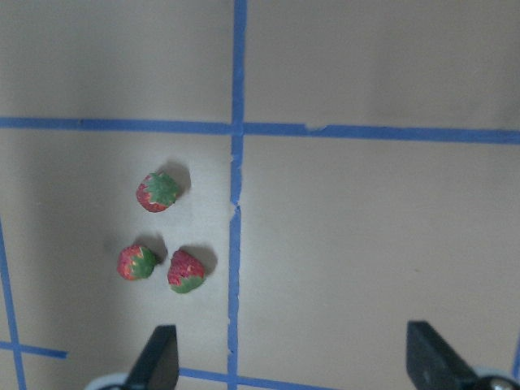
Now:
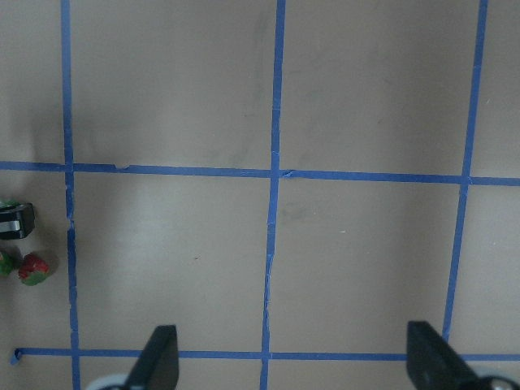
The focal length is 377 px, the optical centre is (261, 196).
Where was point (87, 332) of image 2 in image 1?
[250, 356]
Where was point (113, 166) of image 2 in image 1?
[302, 126]
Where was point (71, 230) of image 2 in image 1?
[236, 219]
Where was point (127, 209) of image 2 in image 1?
[318, 191]
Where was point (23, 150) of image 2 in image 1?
[177, 104]
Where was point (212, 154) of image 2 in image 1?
[464, 107]
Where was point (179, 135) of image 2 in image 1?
[412, 76]
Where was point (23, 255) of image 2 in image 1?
[170, 252]
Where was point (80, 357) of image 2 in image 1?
[239, 386]
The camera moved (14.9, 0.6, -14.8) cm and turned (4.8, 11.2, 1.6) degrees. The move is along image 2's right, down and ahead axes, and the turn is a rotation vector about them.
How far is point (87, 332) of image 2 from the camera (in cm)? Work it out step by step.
Same point in image 1: (250, 356)
Lens distortion: small
Corrected for the turn = (250, 356) rotated by (-4.8, -11.2, -1.6) degrees = (178, 401)
Parallax in x = 178 - 87 = 91 px
Pixels from centre = 178 - 261 = -83 px
Depth = (focal length * move right - pixels from centre * move ahead) / parallax = (377 * 14.9 - (-83) * (-14.8)) / 91 = (5617.3 - 1228.4) / 91 = 4388.9 / 91 = 48.2 cm
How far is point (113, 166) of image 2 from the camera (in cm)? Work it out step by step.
Same point in image 1: (302, 126)
Lens distortion: small
Corrected for the turn = (302, 126) rotated by (-4.8, -11.2, -1.6) degrees = (226, 158)
Parallax in x = 226 - 113 = 113 px
Pixels from centre = 226 - 261 = -35 px
Depth = (focal length * move right - pixels from centre * move ahead) / parallax = (377 * 14.9 - (-35) * (-14.8)) / 113 = (5617.3 - 518) / 113 = 5099.3 / 113 = 45.1 cm
